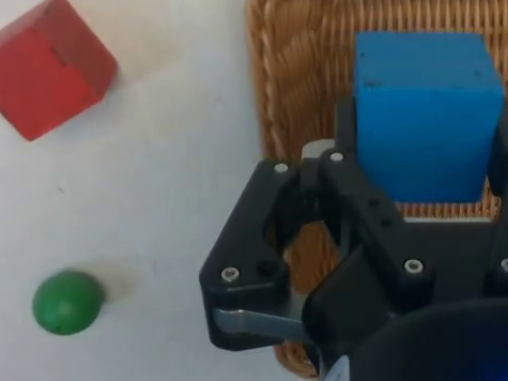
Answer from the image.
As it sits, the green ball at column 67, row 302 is 4 centimetres tall.
